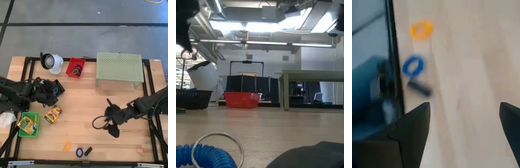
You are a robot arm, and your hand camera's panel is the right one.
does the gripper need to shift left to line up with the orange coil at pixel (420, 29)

Yes.

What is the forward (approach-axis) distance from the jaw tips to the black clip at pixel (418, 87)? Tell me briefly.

18.8 cm along the approach axis.

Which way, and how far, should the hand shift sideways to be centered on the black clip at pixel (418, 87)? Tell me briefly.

Estimate: 8.0 cm to the left.

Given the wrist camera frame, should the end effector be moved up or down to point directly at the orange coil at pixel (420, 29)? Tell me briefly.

Up, toward the orange coil at pixel (420, 29).

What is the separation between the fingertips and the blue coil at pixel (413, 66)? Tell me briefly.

My estimate: 25.5 cm.

